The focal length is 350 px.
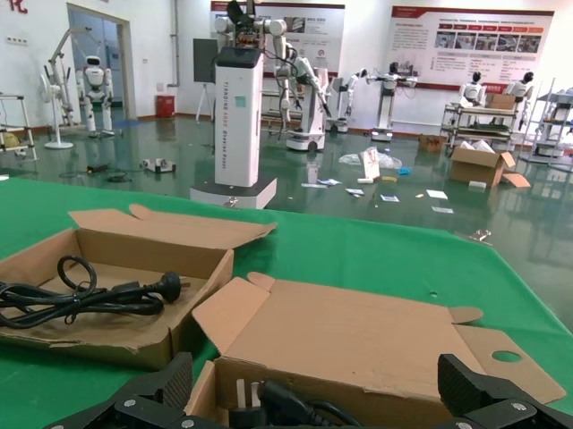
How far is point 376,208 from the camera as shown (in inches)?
130.59

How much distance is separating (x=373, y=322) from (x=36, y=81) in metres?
6.191

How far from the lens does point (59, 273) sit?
440mm

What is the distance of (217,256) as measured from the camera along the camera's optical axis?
493 millimetres

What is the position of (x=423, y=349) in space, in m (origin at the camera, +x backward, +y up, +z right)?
(-0.352, -0.135, 0.137)

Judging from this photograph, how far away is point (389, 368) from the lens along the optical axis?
31.0 centimetres

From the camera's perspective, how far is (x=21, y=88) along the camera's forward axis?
15.581 feet

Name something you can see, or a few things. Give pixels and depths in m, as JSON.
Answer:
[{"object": "plug", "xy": [269, 403], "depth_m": 0.261}]

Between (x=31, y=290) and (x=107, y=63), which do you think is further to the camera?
(x=107, y=63)

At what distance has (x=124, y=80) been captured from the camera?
6517mm

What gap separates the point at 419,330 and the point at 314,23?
7.288 m

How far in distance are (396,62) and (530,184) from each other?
3.373m

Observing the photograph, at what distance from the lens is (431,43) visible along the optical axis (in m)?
6.283

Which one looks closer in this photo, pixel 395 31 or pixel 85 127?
pixel 85 127

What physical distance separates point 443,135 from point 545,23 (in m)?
2.325

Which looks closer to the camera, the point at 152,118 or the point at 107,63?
the point at 107,63

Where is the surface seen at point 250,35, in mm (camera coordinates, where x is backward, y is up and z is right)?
(-2524, 1315, -276)

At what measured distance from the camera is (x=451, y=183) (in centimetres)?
433.0
